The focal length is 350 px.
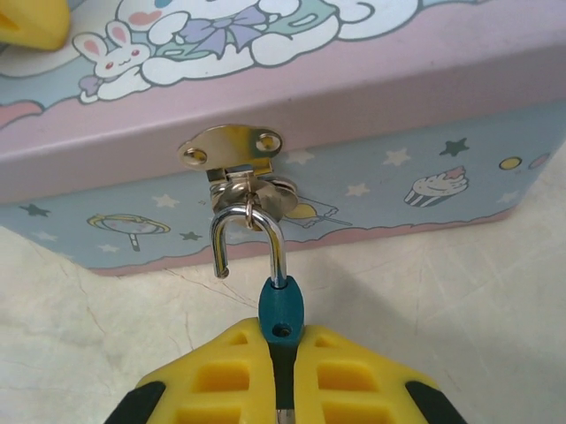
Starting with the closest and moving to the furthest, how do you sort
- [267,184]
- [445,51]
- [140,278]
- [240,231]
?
[445,51], [267,184], [240,231], [140,278]

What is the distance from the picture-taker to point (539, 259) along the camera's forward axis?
0.358 feet

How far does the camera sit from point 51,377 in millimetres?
126

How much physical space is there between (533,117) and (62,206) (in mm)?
115

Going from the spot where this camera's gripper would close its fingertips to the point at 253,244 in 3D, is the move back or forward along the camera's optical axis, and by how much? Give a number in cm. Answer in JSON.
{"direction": "forward", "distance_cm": 2.8}

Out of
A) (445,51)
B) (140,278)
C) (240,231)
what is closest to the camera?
(445,51)

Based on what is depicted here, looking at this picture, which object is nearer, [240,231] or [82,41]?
[82,41]

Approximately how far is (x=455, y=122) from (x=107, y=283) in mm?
134

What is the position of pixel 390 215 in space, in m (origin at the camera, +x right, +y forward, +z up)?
(0.035, 0.108, -0.001)

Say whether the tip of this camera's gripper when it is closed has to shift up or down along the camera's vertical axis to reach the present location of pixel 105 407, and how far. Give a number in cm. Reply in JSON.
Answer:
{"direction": "down", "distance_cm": 3.1}

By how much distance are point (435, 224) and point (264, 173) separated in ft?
0.22

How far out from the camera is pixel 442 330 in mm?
106

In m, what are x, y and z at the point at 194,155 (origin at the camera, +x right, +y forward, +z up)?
(-0.018, 0.074, 0.012)

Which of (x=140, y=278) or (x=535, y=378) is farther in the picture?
(x=140, y=278)

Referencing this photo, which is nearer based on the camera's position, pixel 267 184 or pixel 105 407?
pixel 267 184

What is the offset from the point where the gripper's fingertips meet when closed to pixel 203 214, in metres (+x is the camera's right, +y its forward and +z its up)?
(-0.023, 0.008, 0.035)

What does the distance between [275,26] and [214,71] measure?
0.053 ft

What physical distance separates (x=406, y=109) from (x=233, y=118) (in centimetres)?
3.4

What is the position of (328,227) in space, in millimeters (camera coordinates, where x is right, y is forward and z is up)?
(16, 113, -5)

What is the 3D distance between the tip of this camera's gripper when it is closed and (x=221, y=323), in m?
0.04

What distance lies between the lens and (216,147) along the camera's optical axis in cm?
7.2

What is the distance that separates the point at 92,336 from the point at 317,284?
0.09 m

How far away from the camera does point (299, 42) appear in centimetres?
6.8

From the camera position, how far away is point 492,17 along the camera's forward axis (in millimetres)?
60

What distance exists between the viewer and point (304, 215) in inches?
4.13

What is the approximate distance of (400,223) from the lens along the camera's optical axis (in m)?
0.11

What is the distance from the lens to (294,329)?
8.4 cm
